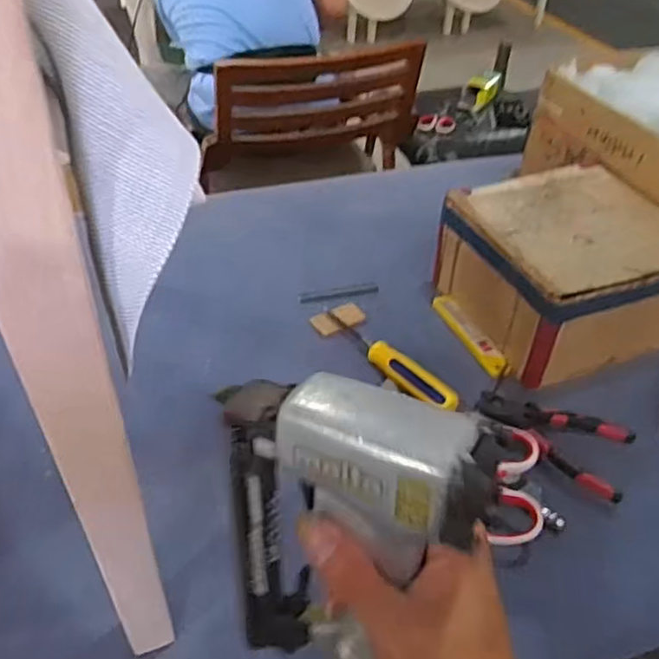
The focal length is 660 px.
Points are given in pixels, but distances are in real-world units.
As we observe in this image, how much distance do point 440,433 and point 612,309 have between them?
485mm

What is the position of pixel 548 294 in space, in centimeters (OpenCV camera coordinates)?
(21.2, -3.4, 64.7)

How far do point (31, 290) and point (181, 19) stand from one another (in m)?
1.66

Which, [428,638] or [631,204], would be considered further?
[631,204]

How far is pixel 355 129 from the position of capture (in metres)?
1.62

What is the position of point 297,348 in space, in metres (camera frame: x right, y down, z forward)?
(-0.037, 0.021, 0.763)

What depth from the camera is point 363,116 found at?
5.293 ft

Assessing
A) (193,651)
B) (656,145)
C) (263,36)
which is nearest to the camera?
(193,651)

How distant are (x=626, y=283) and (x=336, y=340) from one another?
0.31 metres

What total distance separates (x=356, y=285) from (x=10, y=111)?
24.74 inches

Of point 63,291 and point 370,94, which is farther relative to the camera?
point 370,94

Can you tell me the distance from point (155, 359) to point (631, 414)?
520mm

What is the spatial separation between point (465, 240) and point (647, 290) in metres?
0.20

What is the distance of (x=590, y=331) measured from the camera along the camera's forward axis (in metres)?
0.69

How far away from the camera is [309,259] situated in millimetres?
872

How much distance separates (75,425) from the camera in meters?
0.34

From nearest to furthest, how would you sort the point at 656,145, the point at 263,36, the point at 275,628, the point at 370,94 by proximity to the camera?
the point at 275,628
the point at 656,145
the point at 370,94
the point at 263,36

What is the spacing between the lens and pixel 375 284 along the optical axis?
2.753ft

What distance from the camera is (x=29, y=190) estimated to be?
10.05 inches

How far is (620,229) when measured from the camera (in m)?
0.75

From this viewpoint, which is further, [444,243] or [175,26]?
[175,26]

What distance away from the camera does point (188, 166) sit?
293mm

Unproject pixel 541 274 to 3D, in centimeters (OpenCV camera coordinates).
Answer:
(21.2, -5.6, 66.8)
